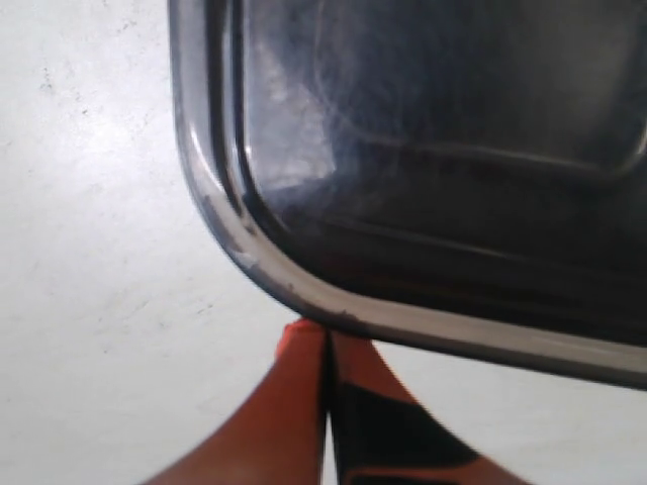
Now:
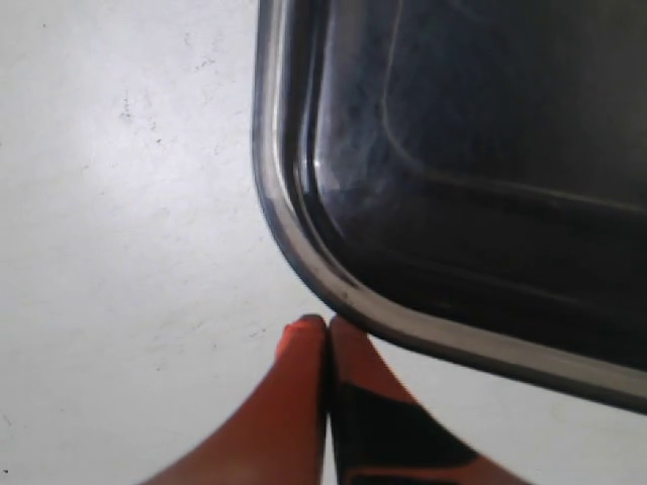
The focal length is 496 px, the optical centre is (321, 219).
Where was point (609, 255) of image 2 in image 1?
[544, 210]
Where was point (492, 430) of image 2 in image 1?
[442, 391]
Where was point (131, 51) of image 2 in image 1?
[47, 15]
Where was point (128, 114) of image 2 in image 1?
[50, 85]
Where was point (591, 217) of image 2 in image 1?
[526, 173]
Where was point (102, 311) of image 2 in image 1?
[42, 295]
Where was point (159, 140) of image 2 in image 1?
[84, 112]
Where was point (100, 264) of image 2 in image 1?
[35, 246]
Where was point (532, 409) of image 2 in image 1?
[478, 368]
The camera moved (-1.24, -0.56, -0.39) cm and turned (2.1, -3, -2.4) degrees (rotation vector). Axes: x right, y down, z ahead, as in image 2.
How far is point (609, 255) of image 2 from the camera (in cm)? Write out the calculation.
In image 1: (544, 210)
Lens distortion: small
Without the rotation = (544, 210) rotated by (-2.1, 3, 2.4) degrees = (576, 238)
Disparity in x = 576 − 609 = -33 px
Pixels from centre = 576 − 321 = 255 px
Depth = (focal length × move right − pixels from centre × move ahead) ÷ disparity = (496 × (-1.24) − 255 × (-0.39)) ÷ (-33) = (-615.04 − (-99.45)) ÷ (-33) = -515.59 ÷ (-33) = 15.6 cm
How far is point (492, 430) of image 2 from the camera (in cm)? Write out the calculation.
In image 1: (442, 391)
Lens distortion: small
Without the rotation = (442, 391) rotated by (-2.1, 3, 2.4) degrees = (464, 420)
Disparity in x = 464 − 492 = -28 px
Pixels from centre = 464 − 321 = 143 px
Depth = (focal length × move right − pixels from centre × move ahead) ÷ disparity = (496 × (-1.24) − 143 × (-0.39)) ÷ (-28) = (-615.04 − (-55.77)) ÷ (-28) = -559.27 ÷ (-28) = 20.0 cm
